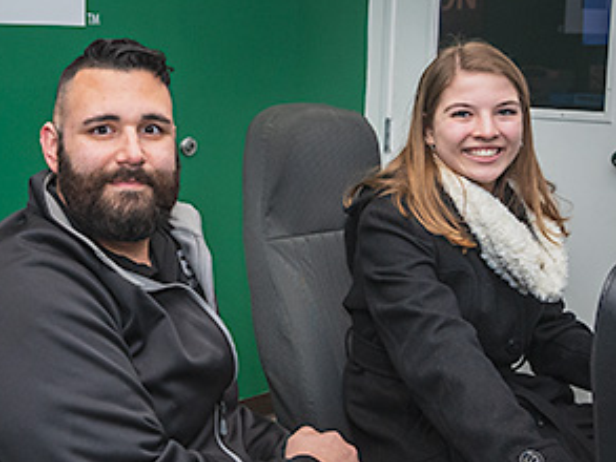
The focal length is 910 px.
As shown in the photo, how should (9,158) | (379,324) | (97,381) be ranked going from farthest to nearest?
1. (9,158)
2. (379,324)
3. (97,381)

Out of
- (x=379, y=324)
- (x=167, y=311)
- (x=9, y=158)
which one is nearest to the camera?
(x=167, y=311)

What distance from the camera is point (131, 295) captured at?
1199 millimetres

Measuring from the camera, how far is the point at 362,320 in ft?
5.69

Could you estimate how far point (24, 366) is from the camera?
1.04m

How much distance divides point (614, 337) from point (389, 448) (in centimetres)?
109

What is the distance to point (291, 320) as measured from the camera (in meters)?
1.73

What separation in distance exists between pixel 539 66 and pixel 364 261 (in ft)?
5.34

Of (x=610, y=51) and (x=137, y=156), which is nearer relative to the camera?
(x=137, y=156)

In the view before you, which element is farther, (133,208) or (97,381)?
(133,208)

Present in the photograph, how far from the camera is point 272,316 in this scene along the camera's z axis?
5.71ft

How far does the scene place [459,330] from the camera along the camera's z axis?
1.57m

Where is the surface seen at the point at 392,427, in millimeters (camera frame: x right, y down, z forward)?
(148, 354, 1664)

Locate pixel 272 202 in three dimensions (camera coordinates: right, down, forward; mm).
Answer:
(-72, -55, 1761)

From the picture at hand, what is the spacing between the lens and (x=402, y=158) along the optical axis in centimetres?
182

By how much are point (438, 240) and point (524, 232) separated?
17 centimetres

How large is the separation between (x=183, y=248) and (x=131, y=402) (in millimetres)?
447

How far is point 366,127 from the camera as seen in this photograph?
6.52ft

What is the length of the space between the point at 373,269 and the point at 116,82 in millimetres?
580

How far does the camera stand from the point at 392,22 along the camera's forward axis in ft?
11.3

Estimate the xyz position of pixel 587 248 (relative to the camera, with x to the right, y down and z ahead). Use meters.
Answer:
(0.87, 0.05, 2.95)

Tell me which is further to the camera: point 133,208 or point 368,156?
point 368,156

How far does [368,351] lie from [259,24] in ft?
5.72
